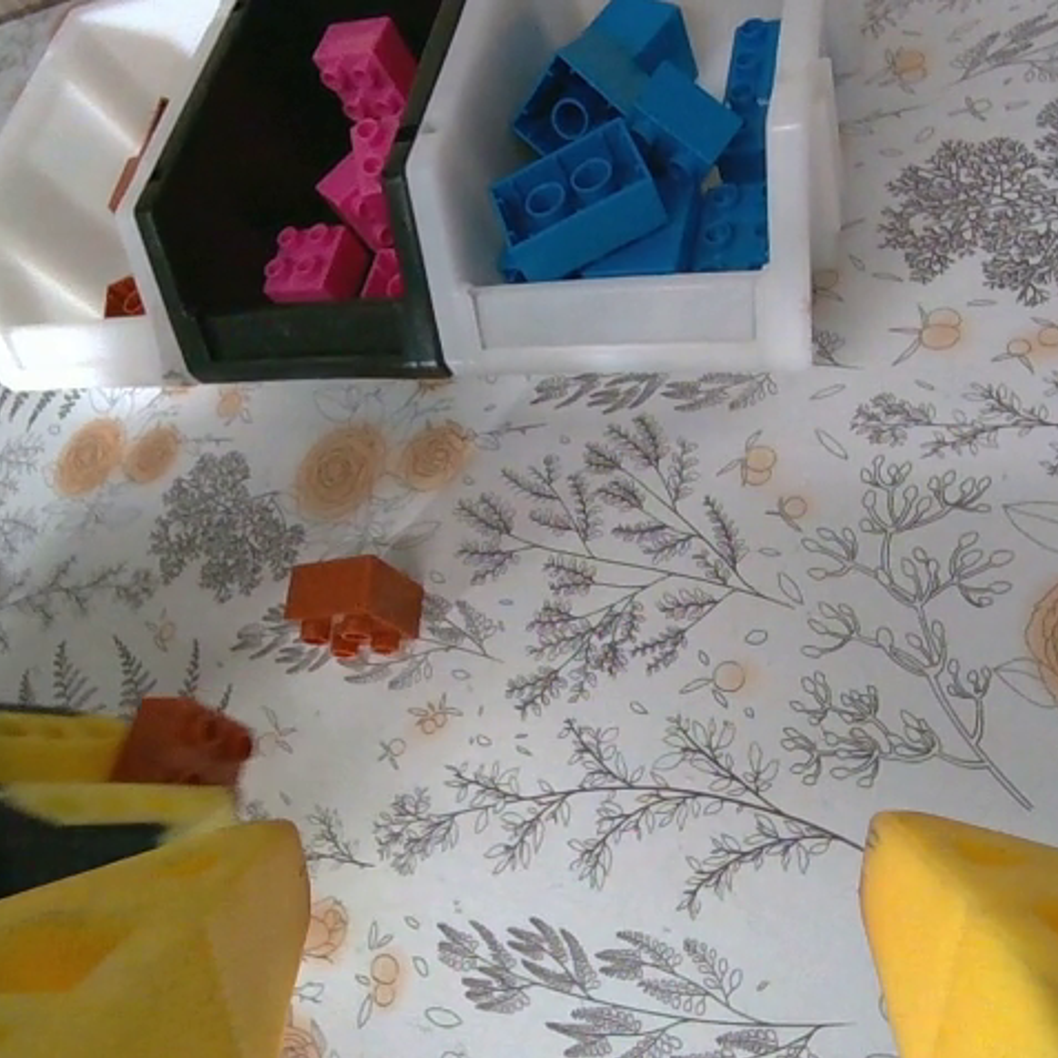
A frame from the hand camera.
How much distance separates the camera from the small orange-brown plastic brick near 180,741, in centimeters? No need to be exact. About 25 cm.
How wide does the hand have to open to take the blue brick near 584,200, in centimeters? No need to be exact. Best guess: 5 cm.
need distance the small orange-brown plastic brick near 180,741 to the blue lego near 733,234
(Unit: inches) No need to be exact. About 9 in.
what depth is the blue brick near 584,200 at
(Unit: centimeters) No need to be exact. That's 27 cm.
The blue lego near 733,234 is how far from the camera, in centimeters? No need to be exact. 28 cm, roughly.
